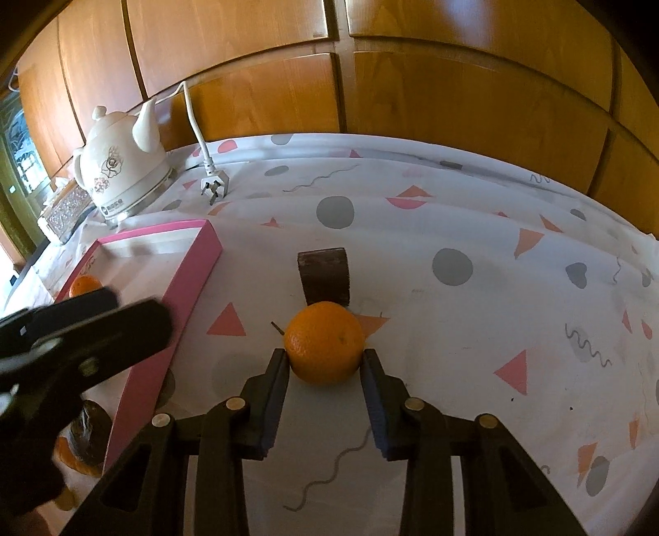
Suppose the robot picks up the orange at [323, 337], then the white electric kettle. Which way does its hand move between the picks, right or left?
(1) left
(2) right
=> 1
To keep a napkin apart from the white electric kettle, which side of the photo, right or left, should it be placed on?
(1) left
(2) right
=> 2
